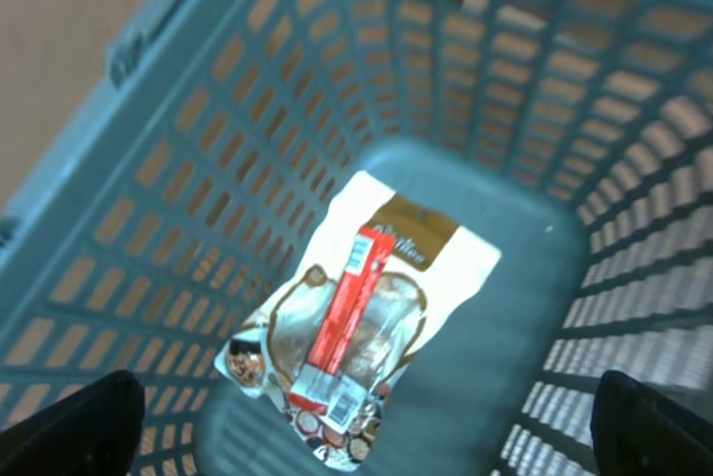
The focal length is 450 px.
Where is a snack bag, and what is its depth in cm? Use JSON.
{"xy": [320, 352], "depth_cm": 36.1}
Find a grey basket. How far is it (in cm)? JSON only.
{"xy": [574, 113], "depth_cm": 28.9}
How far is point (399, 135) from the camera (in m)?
0.42
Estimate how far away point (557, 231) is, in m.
0.39
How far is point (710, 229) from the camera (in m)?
0.21
